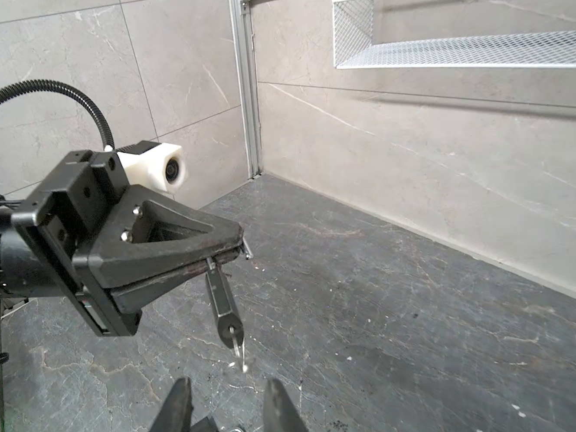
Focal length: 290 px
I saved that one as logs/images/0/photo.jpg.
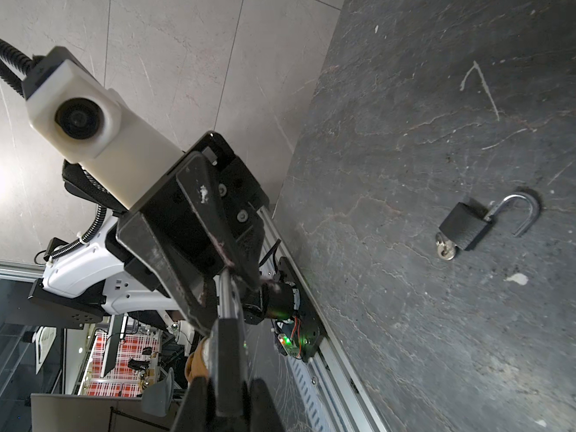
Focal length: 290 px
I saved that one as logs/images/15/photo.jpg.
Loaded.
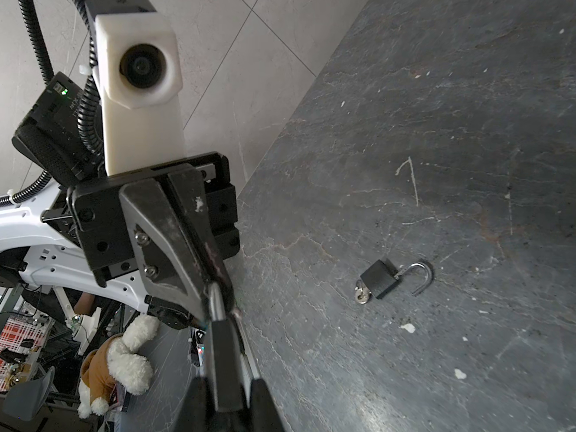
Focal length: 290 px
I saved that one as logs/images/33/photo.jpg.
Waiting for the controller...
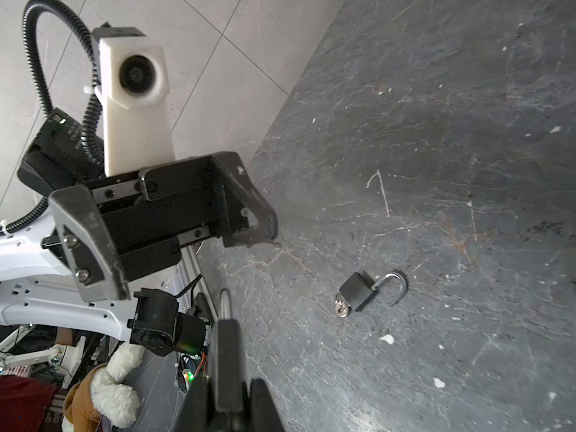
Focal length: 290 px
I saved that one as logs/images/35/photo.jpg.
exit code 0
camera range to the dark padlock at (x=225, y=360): 3.3 inches
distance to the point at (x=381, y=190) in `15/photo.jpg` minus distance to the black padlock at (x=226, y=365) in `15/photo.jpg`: 12.8 inches
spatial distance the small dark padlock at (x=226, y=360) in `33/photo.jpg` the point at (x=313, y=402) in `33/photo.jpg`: 12.0 inches
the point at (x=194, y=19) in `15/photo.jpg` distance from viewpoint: 22.9 inches
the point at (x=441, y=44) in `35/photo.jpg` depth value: 16.6 inches
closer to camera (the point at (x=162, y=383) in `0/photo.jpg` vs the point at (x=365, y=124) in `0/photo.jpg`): The point at (x=162, y=383) in `0/photo.jpg`
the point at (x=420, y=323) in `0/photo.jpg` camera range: 18.0 inches
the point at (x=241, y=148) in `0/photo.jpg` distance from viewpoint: 34.6 inches
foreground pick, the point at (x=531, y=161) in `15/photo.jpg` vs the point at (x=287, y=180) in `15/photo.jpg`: The point at (x=531, y=161) in `15/photo.jpg`
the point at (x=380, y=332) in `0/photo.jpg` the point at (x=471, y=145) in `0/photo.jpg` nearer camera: The point at (x=380, y=332) in `0/photo.jpg`
